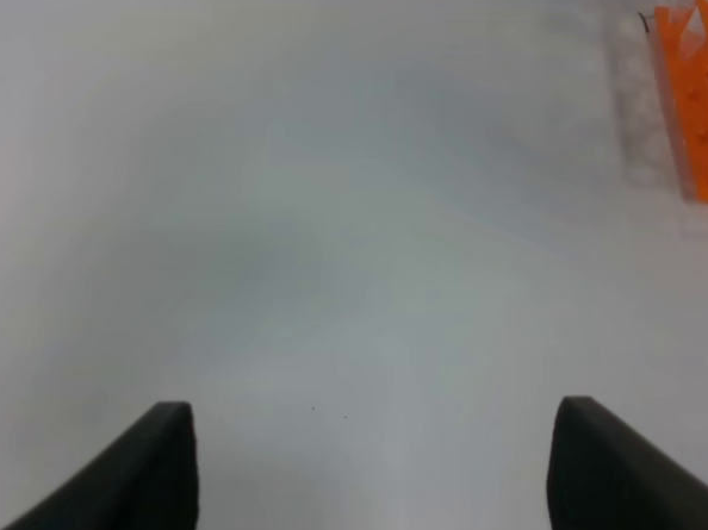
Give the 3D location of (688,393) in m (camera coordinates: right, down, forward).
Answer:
(0.162, 0.062, 0.356)

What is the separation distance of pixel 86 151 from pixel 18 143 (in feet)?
0.115

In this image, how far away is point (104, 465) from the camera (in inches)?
3.76

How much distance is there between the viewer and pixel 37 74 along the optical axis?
15.61 inches

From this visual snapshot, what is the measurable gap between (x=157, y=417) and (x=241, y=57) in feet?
1.086

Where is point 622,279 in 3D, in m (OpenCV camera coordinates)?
(0.138, 0.007, 0.376)

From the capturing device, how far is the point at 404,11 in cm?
43.1

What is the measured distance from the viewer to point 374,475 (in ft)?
1.078

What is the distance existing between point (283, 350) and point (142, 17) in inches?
8.37

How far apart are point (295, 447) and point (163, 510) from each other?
23.2 cm

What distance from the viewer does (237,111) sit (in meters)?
0.396

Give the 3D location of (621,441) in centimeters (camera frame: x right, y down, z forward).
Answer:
(3.8, 2.5, 10.4)

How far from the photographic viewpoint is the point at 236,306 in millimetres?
354

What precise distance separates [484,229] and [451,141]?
0.180ft

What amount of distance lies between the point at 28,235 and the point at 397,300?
7.34 inches

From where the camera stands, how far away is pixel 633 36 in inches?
17.20

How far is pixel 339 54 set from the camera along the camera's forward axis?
1.362 feet

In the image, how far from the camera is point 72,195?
1.217 feet
